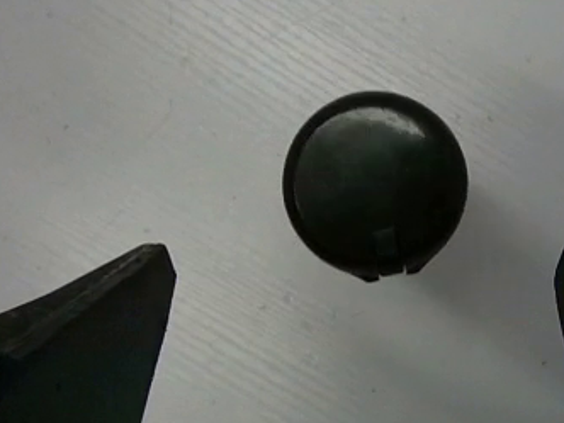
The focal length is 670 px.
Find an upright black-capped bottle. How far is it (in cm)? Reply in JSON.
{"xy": [377, 184], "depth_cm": 14.2}
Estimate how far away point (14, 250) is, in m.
0.255
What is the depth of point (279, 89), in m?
0.249
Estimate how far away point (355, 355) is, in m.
0.246
